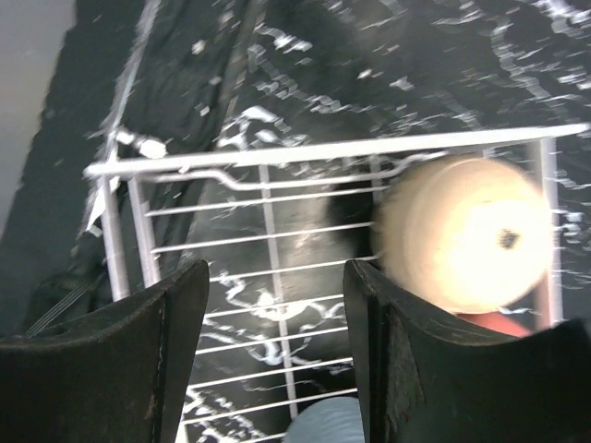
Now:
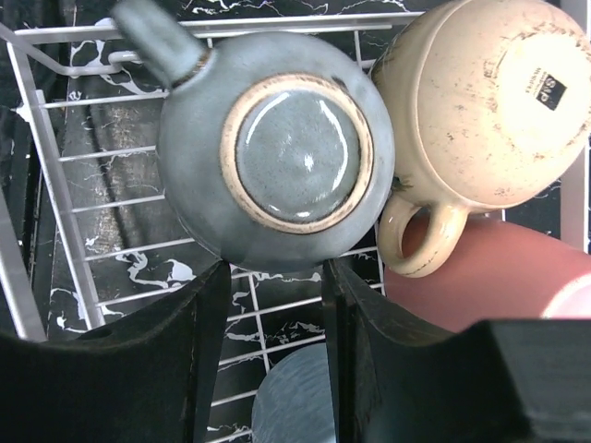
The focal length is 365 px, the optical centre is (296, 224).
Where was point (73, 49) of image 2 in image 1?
[223, 127]
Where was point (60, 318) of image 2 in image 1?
hidden
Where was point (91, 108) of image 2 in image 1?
[227, 168]
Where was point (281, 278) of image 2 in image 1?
[341, 318]
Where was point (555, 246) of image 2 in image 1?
hidden
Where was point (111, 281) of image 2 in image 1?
[213, 298]
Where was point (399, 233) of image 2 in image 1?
hidden
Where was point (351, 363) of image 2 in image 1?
on the gripper
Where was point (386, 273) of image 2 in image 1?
hidden
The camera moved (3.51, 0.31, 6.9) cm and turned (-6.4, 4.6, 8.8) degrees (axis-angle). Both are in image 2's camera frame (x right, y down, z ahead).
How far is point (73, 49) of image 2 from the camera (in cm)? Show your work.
In image 1: (223, 127)
Lens distortion: small
Corrected for the turn = (223, 127) rotated by (6.4, -4.6, -8.8) degrees = (171, 95)
Shift in x = 171 - 73 = 98 px
Pixels from centre = 171 - 296 = -125 px
Depth = (focal length * move right - pixels from centre * move ahead) / shift = (365 * 3.51 - (-125) * 6.9) / 98 = (1281.15 - (-862.5)) / 98 = 2143.65 / 98 = 21.9 cm
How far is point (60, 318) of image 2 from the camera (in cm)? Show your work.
In image 1: hidden, so can't triangulate
Depth by eye ~ 23.5 cm
